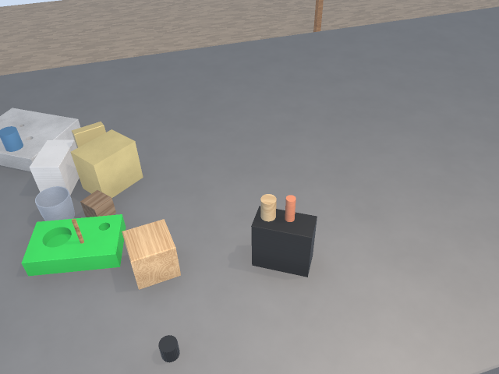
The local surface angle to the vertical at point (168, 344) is 90 deg.
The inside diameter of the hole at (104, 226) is 0.015 meters.
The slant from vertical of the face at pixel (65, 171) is 1 deg.
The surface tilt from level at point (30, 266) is 90 deg.
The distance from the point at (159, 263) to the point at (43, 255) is 0.155 meters.
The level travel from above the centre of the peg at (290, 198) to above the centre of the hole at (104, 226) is 0.250 meters.
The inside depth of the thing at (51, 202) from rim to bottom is 0.032 meters.
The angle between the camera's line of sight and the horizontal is 40 deg.
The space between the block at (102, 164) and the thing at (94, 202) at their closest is 0.006 meters.
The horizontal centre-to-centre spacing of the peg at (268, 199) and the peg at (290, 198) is 0.026 meters.
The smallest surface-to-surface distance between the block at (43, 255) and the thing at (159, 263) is 0.012 meters.
